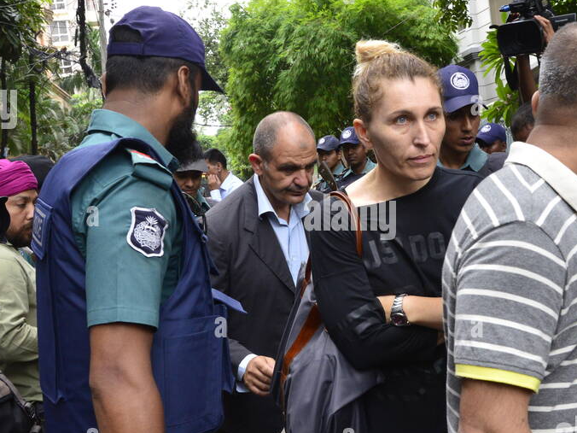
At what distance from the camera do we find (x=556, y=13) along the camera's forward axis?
6.59m

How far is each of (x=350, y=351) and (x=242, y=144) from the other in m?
25.2

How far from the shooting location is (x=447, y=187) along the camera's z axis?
2.32 m

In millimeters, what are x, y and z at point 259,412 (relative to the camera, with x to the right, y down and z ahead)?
(-130, 897, 3544)

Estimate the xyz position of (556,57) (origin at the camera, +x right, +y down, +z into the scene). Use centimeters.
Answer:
(57, -34, 164)

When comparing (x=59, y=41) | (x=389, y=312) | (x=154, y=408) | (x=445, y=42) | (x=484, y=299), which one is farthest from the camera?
(x=59, y=41)

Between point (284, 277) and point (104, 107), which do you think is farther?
point (284, 277)

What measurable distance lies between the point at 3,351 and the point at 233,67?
74.1ft

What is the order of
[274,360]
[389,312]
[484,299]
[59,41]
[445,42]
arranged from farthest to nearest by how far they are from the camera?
[59,41] → [445,42] → [274,360] → [389,312] → [484,299]

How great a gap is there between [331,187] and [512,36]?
514 cm

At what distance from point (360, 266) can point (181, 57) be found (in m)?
0.77

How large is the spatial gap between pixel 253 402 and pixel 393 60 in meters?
1.79

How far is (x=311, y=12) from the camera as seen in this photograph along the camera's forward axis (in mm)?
23487

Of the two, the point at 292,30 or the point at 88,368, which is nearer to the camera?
the point at 88,368

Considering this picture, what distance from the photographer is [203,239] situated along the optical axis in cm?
216

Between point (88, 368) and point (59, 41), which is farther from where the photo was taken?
point (59, 41)

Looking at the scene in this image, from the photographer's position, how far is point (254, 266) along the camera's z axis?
368cm

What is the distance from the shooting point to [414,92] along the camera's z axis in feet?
7.85

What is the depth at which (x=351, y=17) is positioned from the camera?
21.4 metres

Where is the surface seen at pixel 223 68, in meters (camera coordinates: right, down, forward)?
(-2.97, -6.80, 36.72)

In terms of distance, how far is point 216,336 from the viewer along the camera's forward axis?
7.00 feet

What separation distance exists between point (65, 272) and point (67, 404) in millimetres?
345

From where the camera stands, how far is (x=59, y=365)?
204cm
